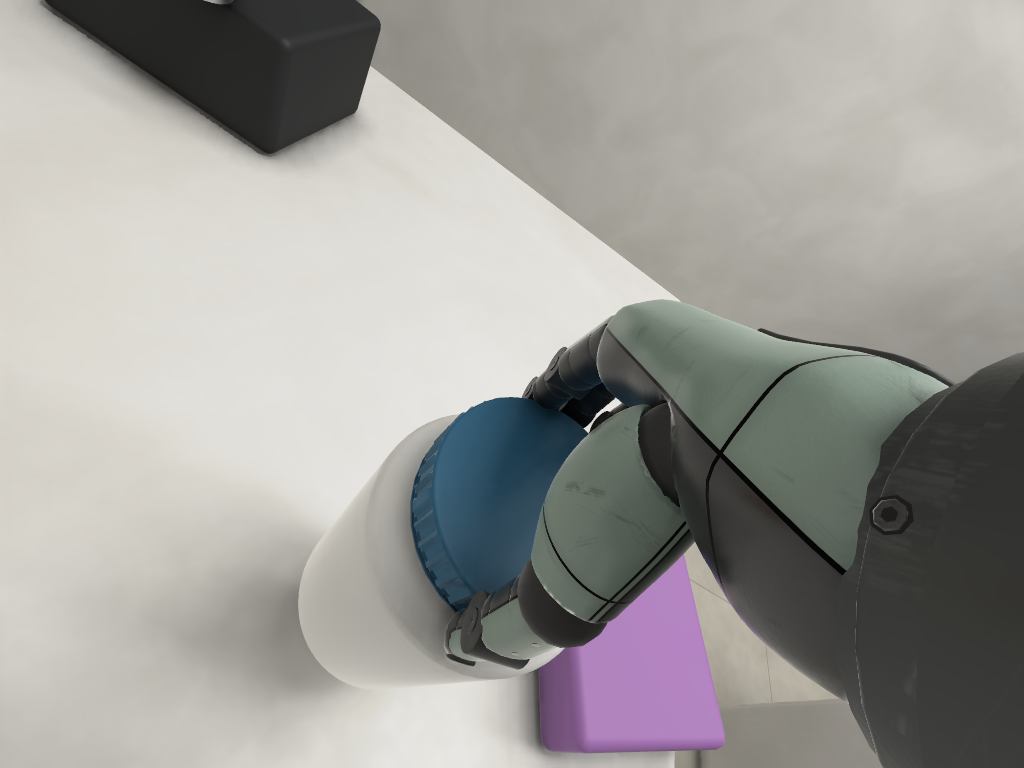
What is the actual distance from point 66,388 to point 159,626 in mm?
187

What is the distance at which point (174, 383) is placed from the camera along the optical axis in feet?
1.236

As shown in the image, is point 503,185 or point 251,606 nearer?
point 251,606

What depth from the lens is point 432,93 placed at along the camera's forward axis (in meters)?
2.296

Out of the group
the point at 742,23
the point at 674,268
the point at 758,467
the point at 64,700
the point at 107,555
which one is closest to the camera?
the point at 758,467

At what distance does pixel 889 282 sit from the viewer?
2313 millimetres

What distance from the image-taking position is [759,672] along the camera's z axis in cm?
158.0

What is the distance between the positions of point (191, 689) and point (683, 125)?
8.124 ft

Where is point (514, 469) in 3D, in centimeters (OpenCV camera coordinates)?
(0.1, 3.2, 17.2)

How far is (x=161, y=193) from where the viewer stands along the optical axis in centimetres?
46.6

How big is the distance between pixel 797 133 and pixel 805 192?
273 millimetres

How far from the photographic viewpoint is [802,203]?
2.184 metres

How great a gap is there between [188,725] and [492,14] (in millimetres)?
2521

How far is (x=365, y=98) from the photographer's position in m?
0.761

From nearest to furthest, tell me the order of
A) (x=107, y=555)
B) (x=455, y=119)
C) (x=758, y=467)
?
(x=758, y=467)
(x=107, y=555)
(x=455, y=119)

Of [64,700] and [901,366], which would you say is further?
[64,700]

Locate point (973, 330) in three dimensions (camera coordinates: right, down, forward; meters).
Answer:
(2.359, -0.273, 2.359)

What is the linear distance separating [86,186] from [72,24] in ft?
0.873

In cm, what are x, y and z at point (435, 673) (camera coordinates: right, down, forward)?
(-2.9, 10.9, 17.4)

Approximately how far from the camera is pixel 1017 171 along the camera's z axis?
1.898 metres

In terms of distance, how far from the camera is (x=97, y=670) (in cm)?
27.1

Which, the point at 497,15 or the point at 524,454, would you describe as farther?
the point at 497,15

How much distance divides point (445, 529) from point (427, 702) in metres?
0.283
